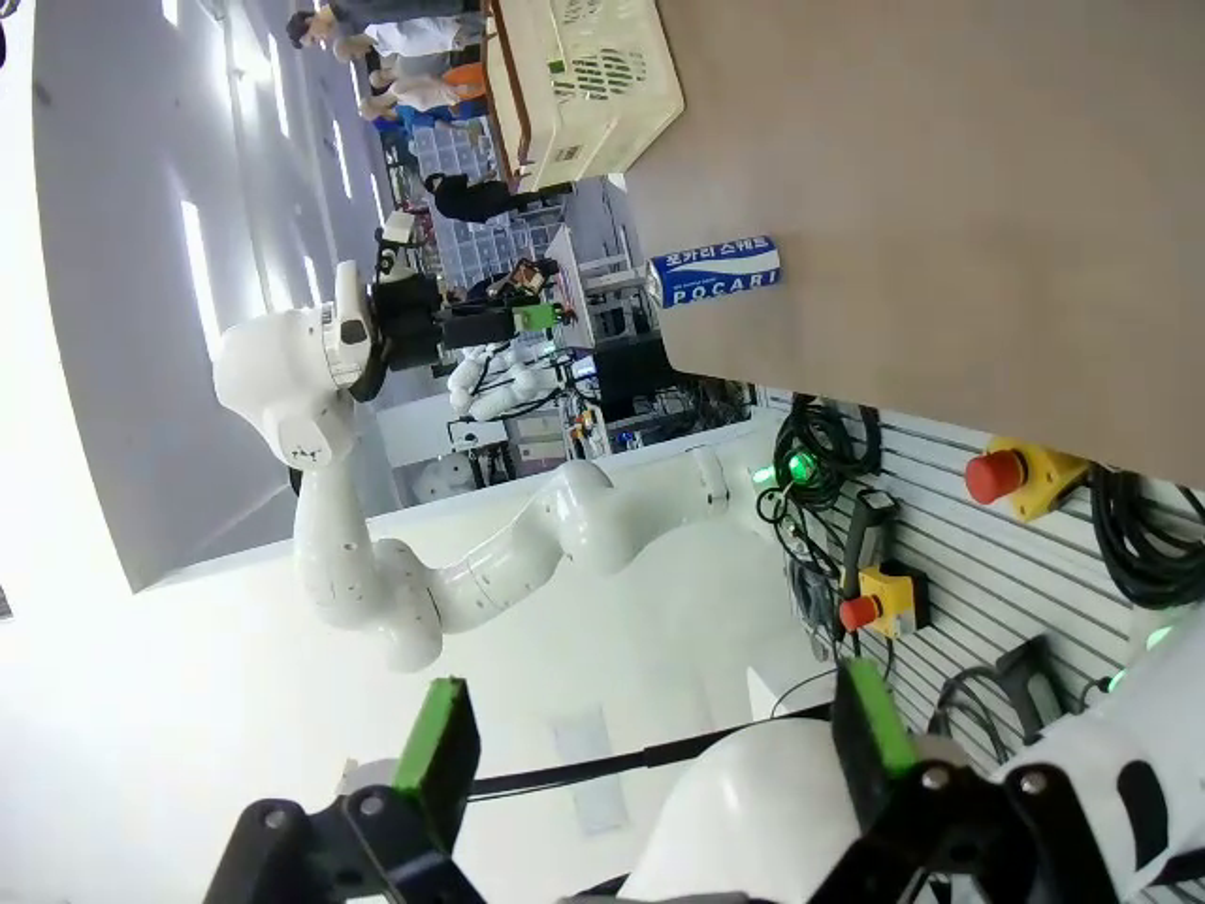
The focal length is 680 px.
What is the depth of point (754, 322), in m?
0.790
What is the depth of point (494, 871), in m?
2.189
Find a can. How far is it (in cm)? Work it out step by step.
Location: (725, 268)
Edge pixels: (707, 245), (718, 295)
Apparent span = sqrt((718 - 707)^2 + (295 - 245)^2) = 51 px
Physical span ≈ 5.0 cm
Distance from the camera = focal length * physical span / apparent span = 680 * 5.0 / 51 = 66.7 cm
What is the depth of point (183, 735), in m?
2.058
